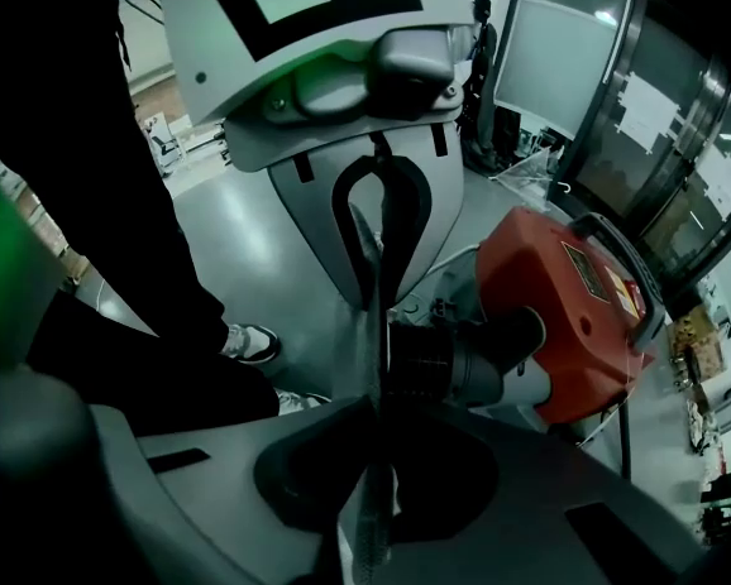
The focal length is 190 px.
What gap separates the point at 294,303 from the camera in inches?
25.66

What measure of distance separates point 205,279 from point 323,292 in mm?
587

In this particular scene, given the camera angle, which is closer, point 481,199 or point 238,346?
point 238,346

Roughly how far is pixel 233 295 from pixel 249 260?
18.4 centimetres

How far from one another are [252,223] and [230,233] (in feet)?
0.436

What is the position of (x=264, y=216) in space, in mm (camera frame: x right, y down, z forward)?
(-582, -440, 1010)

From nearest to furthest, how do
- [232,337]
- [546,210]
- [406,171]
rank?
[406,171] → [232,337] → [546,210]

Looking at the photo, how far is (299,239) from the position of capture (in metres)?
0.851

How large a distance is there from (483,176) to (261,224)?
183.0cm

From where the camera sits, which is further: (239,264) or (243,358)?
(239,264)

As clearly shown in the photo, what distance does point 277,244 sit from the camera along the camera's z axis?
847 millimetres

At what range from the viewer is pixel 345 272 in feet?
0.378

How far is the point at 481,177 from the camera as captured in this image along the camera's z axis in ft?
4.548

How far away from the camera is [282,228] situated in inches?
36.33

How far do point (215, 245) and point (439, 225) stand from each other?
3.821 ft

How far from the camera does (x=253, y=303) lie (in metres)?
0.659

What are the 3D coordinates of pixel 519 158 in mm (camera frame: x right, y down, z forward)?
(1645, -1507, 1481)

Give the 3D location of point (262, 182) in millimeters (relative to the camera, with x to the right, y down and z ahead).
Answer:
(-838, -889, 1345)

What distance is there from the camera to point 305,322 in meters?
0.610

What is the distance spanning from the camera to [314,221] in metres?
0.100

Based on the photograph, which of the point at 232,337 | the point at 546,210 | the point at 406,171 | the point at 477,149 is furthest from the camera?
the point at 477,149

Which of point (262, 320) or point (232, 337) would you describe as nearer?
point (232, 337)

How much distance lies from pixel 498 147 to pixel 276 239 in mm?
2511
